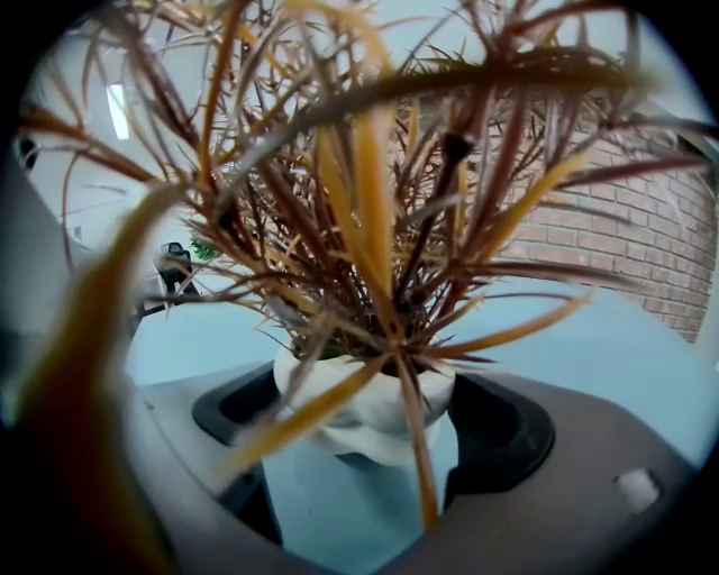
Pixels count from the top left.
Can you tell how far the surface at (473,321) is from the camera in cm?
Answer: about 21.5 cm
